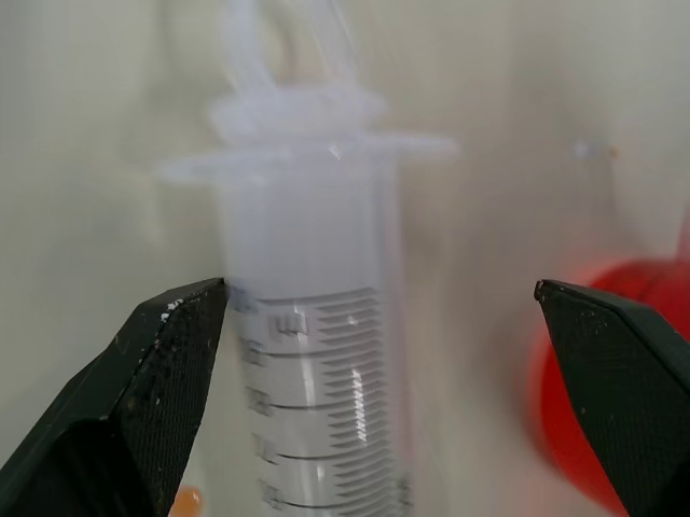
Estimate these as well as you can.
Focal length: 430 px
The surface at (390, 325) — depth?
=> 9.4 cm
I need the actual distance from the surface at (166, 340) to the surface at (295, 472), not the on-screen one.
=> 4.1 cm
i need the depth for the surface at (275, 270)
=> 8.3 cm
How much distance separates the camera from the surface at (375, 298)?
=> 9.0 cm
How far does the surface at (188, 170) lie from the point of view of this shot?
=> 9.6 cm
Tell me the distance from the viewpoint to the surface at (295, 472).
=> 8.8 cm
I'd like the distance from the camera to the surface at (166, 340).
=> 7.0 cm
